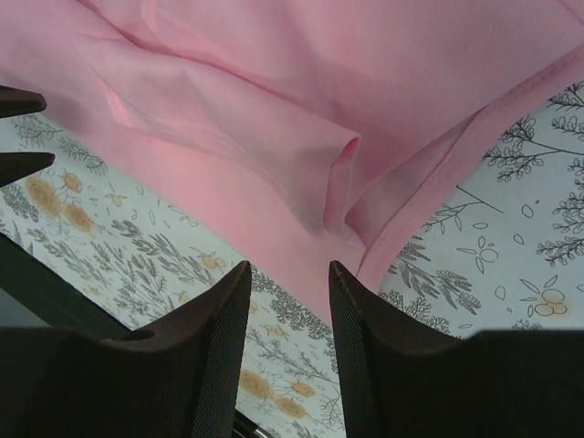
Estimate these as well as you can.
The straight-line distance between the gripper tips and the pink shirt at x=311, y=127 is 58 mm.
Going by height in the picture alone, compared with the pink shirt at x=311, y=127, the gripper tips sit lower.
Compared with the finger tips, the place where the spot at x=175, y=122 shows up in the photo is higher.
